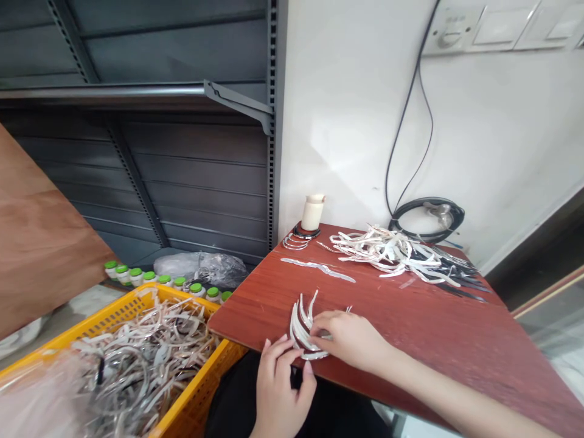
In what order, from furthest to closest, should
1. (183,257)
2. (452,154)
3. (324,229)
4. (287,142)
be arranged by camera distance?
(183,257)
(324,229)
(287,142)
(452,154)

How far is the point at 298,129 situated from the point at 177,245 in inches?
42.94

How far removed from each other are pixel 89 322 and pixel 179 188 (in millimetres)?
689

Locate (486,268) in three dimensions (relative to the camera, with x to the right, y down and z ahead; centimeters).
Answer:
(64.1, 21.6, 63.8)

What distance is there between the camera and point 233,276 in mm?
951

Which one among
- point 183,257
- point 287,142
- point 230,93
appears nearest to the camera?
point 230,93

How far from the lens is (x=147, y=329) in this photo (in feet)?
1.958

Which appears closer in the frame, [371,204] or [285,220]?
[371,204]

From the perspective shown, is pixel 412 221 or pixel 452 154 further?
pixel 412 221

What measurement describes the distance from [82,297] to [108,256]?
0.344 m

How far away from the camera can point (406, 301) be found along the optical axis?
0.436 metres

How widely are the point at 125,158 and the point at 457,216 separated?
1.337 m

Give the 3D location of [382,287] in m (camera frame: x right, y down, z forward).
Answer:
(0.225, 0.226, 0.478)

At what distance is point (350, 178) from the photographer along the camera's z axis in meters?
0.675

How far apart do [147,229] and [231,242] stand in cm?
52.8

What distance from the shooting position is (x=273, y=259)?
55.3 cm

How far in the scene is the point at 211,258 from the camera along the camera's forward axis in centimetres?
98.2

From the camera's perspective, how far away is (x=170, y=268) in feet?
2.950

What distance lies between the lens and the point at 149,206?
3.271 feet

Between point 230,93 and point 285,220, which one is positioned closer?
point 230,93

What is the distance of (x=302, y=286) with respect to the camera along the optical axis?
0.463 metres

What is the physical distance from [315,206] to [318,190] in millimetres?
110

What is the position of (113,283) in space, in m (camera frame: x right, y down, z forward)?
(-0.900, 0.434, 0.954)
